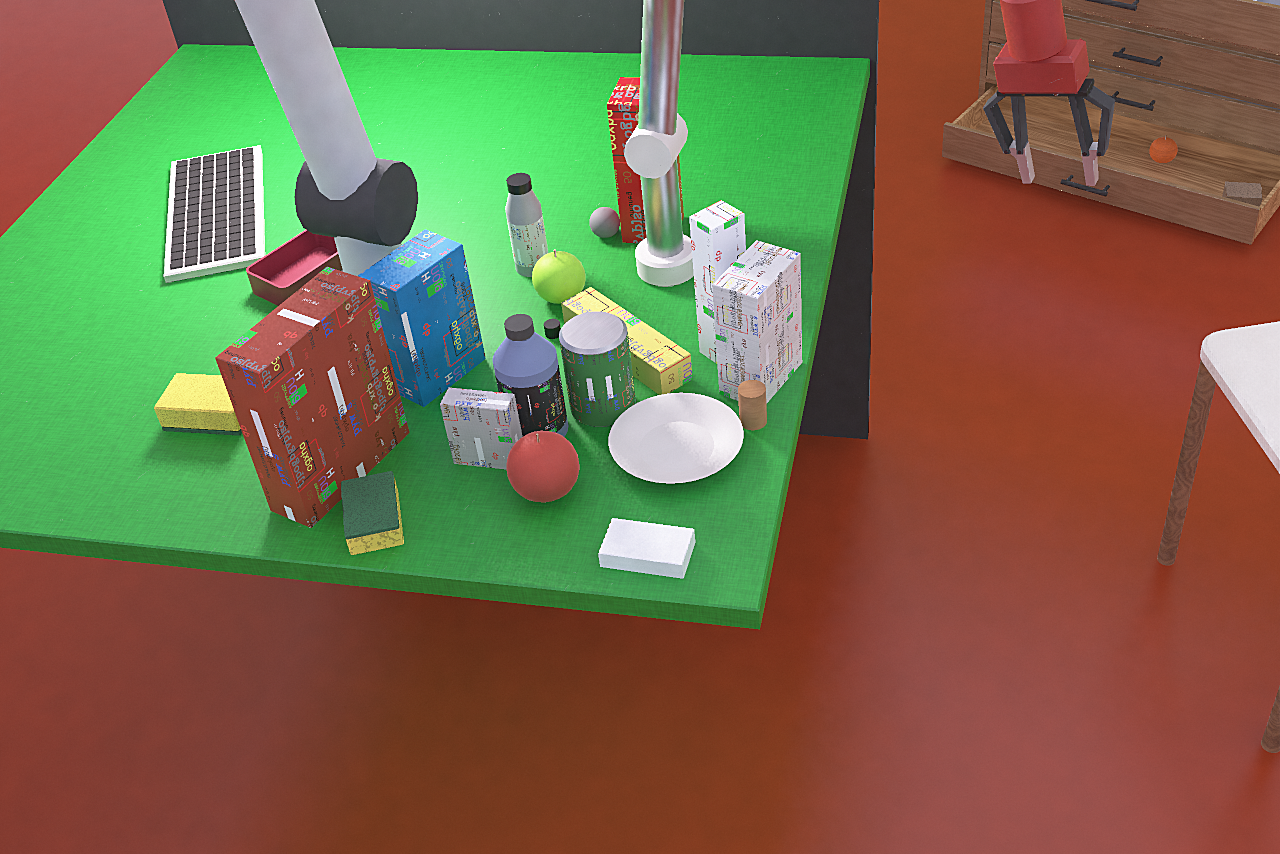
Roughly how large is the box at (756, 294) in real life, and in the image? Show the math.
True size ≈ 15.0 cm
Endpoints: (756, 241), (758, 380)
Size in pixels = √((758 - 756)² + (380 - 241)²) = 139 px
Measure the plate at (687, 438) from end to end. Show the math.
True size ≈ 14.3 cm
Endpoints: (609, 438), (742, 438)
Size in pixels = 742 - 609 = 133 px
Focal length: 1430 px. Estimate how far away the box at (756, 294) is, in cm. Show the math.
Distance = focal length · true size / size in pixels = 1430 · 15.0 / 139 = 154.3 cm
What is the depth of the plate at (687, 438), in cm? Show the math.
Distance = focal length · true size / size in pixels = 1430 · 14.3 / 133 = 153.8 cm
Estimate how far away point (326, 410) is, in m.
1.46
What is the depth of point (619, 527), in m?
1.43
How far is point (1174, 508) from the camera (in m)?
2.29
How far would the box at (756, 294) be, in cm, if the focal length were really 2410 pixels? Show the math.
Distance = focal length · true size / size in pixels = 2410 · 15.0 / 139 = 260.1 cm
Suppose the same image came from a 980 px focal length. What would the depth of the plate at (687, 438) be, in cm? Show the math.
Distance = focal length · true size / size in pixels = 980 · 14.3 / 133 = 105.4 cm
